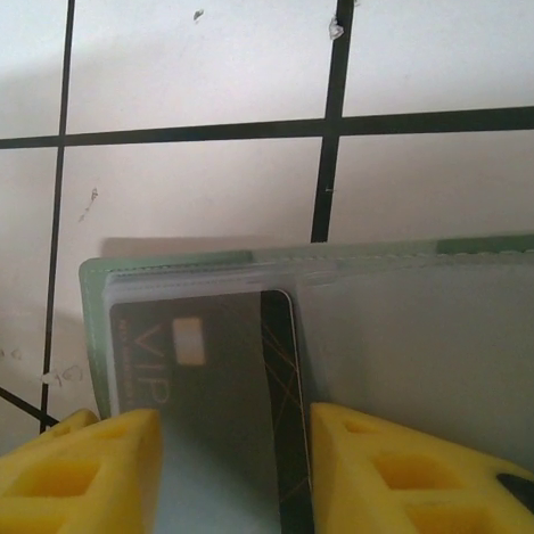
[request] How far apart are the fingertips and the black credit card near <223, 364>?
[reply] 1.6 centimetres
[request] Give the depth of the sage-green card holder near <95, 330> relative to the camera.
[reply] 13.9 centimetres
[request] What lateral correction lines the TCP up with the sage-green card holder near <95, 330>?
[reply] left by 4.2 centimetres
